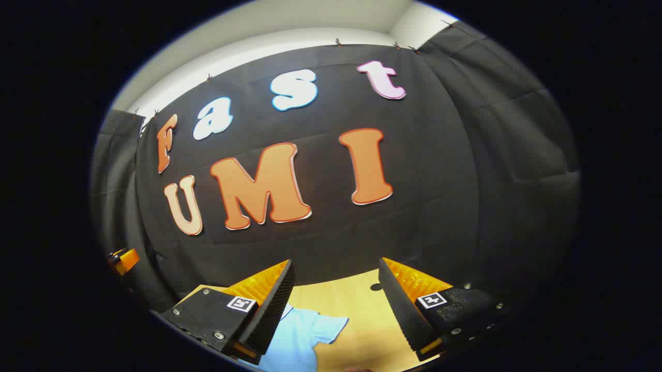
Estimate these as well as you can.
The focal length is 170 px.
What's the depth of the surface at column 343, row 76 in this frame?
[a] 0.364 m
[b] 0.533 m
b

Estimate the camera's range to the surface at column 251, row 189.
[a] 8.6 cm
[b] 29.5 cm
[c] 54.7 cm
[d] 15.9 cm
c

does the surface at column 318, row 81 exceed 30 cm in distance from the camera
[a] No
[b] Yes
b

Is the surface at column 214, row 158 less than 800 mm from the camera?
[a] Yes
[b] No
a

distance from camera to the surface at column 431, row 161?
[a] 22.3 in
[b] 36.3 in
a

